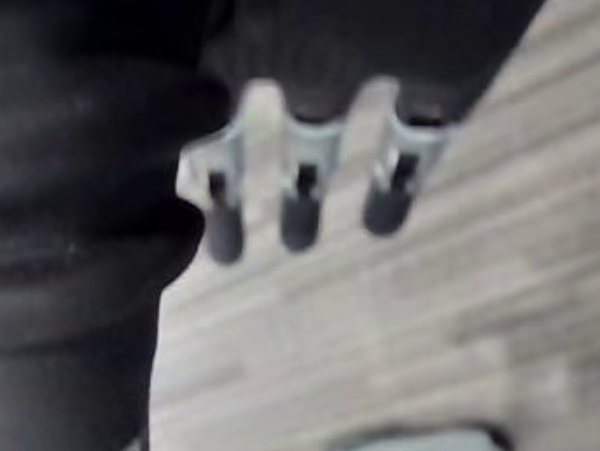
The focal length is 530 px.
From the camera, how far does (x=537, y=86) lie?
537mm

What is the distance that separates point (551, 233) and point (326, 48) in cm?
48.0

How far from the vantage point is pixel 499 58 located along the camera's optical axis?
0.09m

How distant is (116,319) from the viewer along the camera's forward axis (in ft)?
0.17

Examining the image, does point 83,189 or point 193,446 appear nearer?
point 83,189

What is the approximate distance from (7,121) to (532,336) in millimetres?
511

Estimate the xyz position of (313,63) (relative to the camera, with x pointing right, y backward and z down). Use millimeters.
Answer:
(2, -80, -22)

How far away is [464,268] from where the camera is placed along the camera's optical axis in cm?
51.6

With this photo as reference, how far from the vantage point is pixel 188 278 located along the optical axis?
0.62 meters

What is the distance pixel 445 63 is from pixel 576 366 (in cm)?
46.6

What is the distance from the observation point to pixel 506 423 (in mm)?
469

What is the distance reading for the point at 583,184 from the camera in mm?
501

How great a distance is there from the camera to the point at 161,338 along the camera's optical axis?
0.62 meters

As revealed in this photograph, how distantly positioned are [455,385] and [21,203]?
1.647 ft

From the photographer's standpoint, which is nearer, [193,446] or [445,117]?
[445,117]

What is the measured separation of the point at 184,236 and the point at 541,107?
1.777ft

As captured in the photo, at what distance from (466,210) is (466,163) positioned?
0.05 metres

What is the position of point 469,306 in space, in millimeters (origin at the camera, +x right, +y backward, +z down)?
(162, -505, 78)

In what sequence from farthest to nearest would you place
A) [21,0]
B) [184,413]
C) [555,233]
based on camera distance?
1. [184,413]
2. [555,233]
3. [21,0]

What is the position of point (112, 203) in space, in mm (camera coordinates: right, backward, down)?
(-17, -48, -2)

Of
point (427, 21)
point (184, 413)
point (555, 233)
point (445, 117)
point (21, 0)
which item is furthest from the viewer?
point (184, 413)

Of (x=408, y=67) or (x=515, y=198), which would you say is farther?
(x=515, y=198)

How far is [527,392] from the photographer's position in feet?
1.54
